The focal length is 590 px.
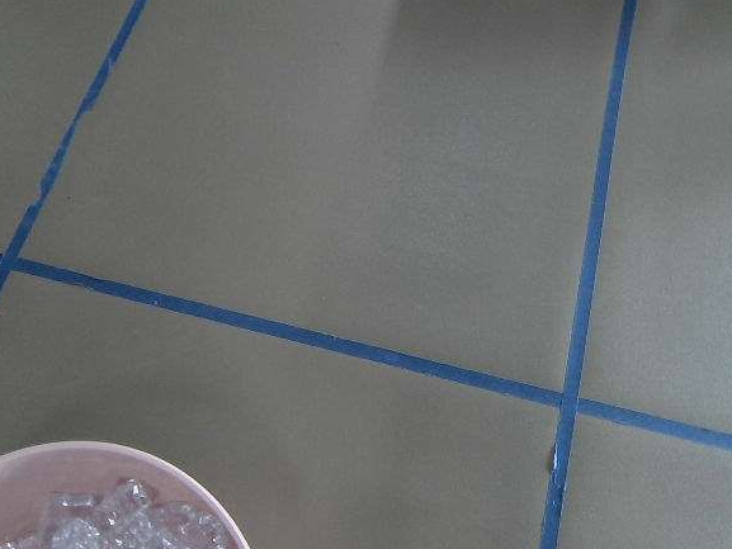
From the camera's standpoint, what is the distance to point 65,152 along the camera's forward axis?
452 mm

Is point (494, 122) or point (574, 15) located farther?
point (574, 15)

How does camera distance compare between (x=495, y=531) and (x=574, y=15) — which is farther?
(x=574, y=15)

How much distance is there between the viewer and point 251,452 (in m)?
0.378

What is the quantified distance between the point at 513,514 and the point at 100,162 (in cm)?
38.4

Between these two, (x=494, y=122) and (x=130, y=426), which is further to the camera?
(x=494, y=122)

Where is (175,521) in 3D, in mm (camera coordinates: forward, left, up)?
(316, 102, -132)

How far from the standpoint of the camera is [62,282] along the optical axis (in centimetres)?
41.7

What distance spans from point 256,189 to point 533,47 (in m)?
0.255

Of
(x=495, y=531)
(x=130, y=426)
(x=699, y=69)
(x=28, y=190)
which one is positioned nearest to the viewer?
(x=495, y=531)

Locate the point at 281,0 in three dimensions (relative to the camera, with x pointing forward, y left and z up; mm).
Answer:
(500, 72, 233)

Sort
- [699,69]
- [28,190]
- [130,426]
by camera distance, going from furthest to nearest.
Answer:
[699,69], [28,190], [130,426]

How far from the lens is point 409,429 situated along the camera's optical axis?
380 mm

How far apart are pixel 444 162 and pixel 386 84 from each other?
0.276 ft

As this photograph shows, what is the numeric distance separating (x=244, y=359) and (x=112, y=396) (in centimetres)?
8.8

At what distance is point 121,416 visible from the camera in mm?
386

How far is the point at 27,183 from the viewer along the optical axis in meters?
0.444

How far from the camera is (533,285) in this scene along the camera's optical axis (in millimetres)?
411

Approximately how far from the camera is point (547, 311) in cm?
40.4

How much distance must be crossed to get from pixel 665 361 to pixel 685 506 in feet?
0.300

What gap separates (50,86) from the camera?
47.3 cm

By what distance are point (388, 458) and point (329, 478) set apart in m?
0.040

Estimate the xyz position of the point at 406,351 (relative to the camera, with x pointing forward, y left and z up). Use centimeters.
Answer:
(39.7, -2.8, -5.3)
